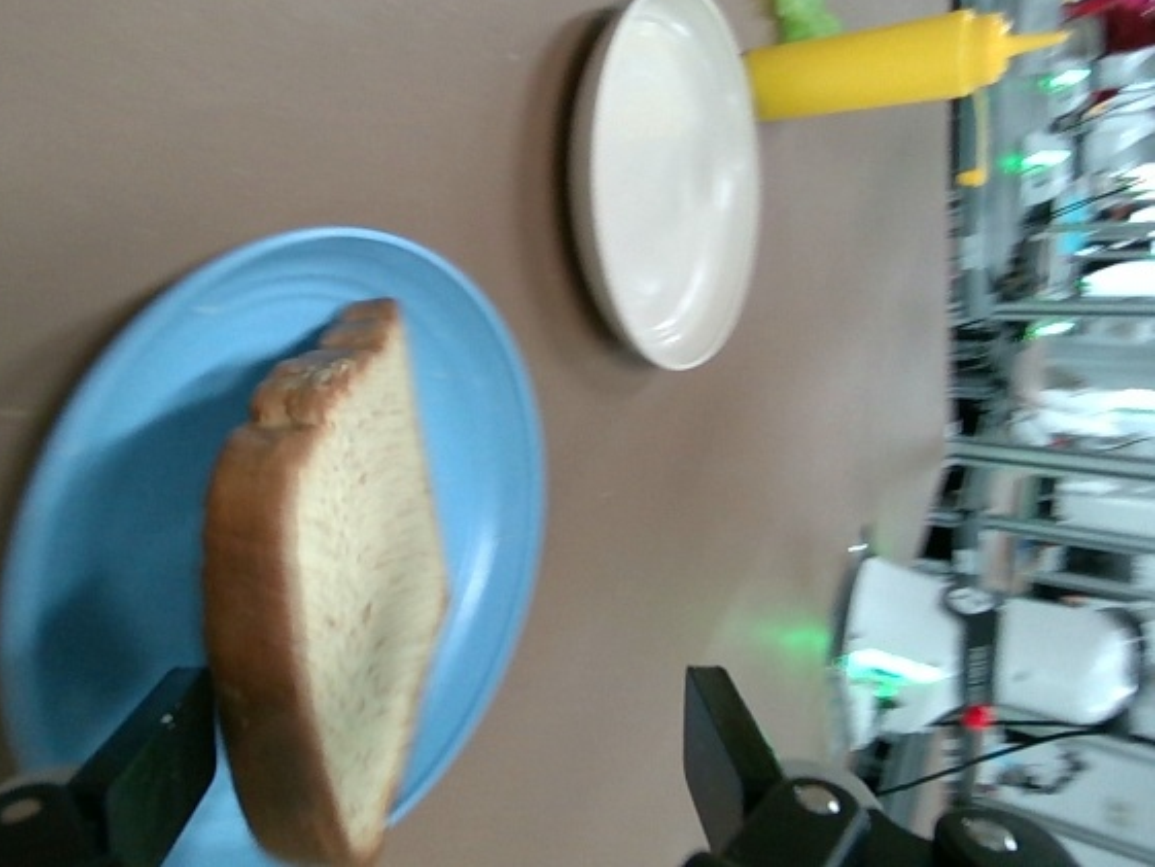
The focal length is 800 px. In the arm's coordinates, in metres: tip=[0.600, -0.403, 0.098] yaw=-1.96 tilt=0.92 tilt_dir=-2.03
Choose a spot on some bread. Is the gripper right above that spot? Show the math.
Bread: at (334, 600)
Where the gripper would land: (353, 644)
Gap right in the picture ~ -0.007 m
Gap up in the picture ~ 0.013 m
Picture right, in the arm's axes = (cos(yaw), sin(yaw)) = (cos(-1.96), sin(-1.96)) = (-0.379, -0.925)
Picture up, in the arm's axes = (-sin(yaw), cos(yaw)) = (0.925, -0.379)
Move = gap right * picture right + gap up * picture up = -0.007 * (-0.379, -0.925) + 0.013 * (0.925, -0.379) = (0.015, 0.002) m
New position = tip + move = (0.600, -0.403) + (0.015, 0.002) = (0.615, -0.401) m
Length of the move = sqrt(0.015**2 + 0.002**2) = 0.015 m
Lined up (within 0.02 m)? 0.015 < 0.02, so yes
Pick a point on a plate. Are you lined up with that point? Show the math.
Plate: at (103, 497)
Where the gripper would land: (353, 644)
Gap right in the picture ~ -0.022 m
Gap up in the picture ~ 0.029 m
Picture right, in the arm's axes = (cos(yaw), sin(yaw)) = (cos(-1.96), sin(-1.96)) = (-0.379, -0.925)
Picture up, in the arm's axes = (-sin(yaw), cos(yaw)) = (0.925, -0.379)
Move = gap right * picture right + gap up * picture up = -0.022 * (-0.379, -0.925) + 0.029 * (0.925, -0.379) = (0.035, 0.009) m
New position = tip + move = (0.600, -0.403) + (0.035, 0.009) = (0.635, -0.394) m
Length of the move = sqrt(0.035**2 + 0.009**2) = 0.036 m
Lined up (within 0.02 m)? 0.036 >= 0.02, so no
